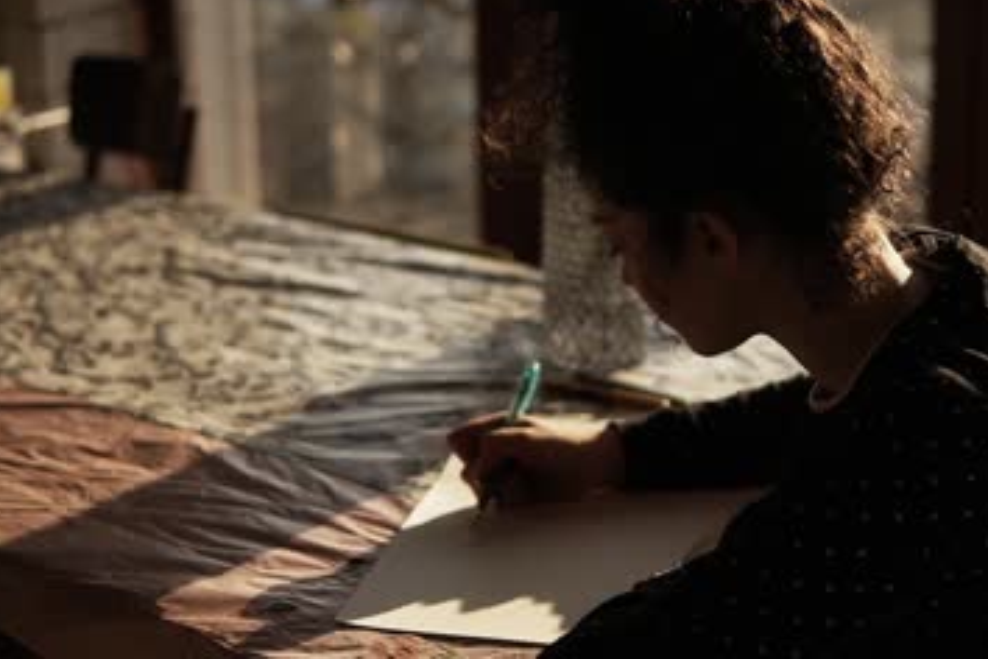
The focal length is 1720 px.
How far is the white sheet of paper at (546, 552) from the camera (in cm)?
126.9
